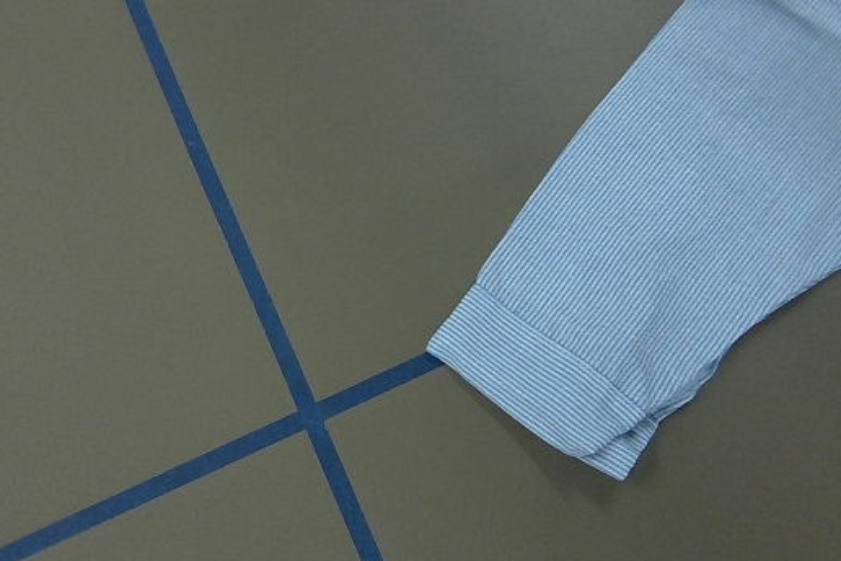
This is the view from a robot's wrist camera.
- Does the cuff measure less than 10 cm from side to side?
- Yes.
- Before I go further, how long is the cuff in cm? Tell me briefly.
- Tip to tip, the cuff measures about 11.3 cm.
